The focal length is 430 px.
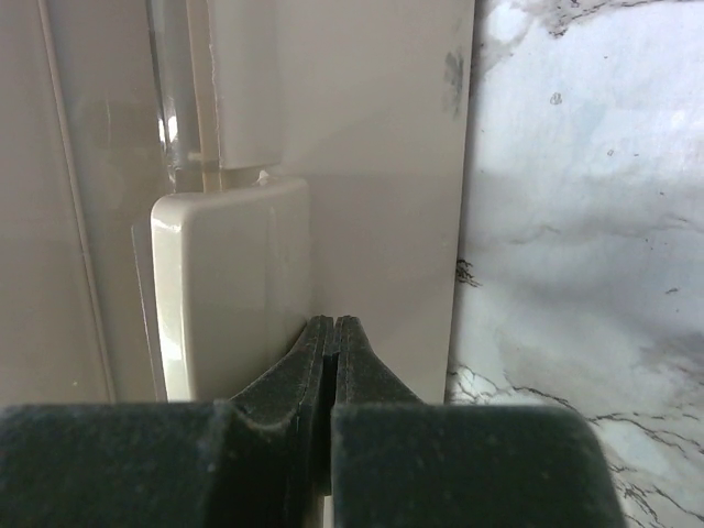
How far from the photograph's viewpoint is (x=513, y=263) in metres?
0.17

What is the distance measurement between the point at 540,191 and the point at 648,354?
6.4 cm

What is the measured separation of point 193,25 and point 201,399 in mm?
96

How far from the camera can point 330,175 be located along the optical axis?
14.5cm

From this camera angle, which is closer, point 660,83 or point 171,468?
point 171,468

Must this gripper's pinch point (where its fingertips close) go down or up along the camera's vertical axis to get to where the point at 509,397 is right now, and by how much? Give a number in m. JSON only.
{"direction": "down", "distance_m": 0.037}

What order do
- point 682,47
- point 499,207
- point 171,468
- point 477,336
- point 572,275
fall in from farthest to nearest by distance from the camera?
point 477,336
point 499,207
point 572,275
point 682,47
point 171,468

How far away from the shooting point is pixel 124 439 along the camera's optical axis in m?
0.03

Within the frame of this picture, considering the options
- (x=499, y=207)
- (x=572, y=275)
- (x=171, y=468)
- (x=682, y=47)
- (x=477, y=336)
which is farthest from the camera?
(x=477, y=336)

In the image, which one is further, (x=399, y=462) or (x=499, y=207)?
(x=499, y=207)

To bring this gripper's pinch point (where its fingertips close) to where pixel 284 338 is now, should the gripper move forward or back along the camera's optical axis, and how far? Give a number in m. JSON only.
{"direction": "back", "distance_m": 0.020}

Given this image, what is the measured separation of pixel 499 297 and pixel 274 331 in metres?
0.10

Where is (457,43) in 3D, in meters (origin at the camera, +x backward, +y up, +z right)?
(-0.162, 0.084, 0.039)

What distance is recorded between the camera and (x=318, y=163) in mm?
141

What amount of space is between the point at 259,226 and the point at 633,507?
0.15 meters

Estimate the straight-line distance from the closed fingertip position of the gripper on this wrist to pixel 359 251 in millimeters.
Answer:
29

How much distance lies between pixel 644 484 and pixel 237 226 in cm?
14.8

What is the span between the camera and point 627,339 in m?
0.14

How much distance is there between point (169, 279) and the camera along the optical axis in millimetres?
101

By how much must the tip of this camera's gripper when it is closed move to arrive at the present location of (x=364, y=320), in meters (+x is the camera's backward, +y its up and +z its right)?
(-0.022, -0.002, 0.010)

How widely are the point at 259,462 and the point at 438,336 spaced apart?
16.8 cm

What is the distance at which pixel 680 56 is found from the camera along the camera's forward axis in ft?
0.37

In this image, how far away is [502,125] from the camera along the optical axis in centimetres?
16.8

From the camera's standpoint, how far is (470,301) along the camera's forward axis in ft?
0.66

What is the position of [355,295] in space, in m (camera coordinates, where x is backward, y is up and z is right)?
(-0.164, -0.011, 0.000)

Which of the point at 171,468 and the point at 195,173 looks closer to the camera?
the point at 171,468

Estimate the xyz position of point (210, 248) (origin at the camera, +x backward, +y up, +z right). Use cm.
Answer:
(-10.2, 0.4, -3.4)
